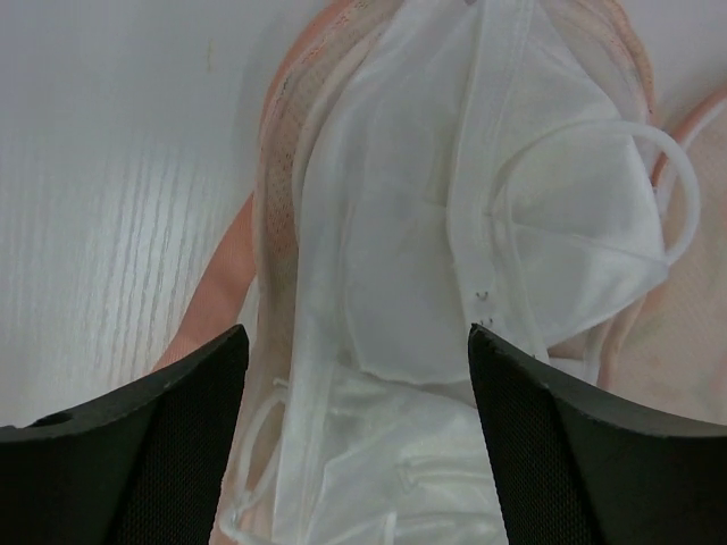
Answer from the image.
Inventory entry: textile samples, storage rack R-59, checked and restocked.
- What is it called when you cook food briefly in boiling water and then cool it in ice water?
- Blanching
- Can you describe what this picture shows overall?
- Thin, pale material with folds and narrow loops lies on a light grey surface. Two dark shapes reach in from the bottom corners, and the lighting is rather dim.
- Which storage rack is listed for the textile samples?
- The textile samples are listed on storage rack R-59.
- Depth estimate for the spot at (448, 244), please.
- 7.2 in.
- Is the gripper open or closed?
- It is open.
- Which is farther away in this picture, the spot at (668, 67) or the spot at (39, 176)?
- The spot at (668, 67).
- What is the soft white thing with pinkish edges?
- It is a piece of thin white fabric with pinkish edges and narrow straps or cords, though exactly what item it is isn't clear.
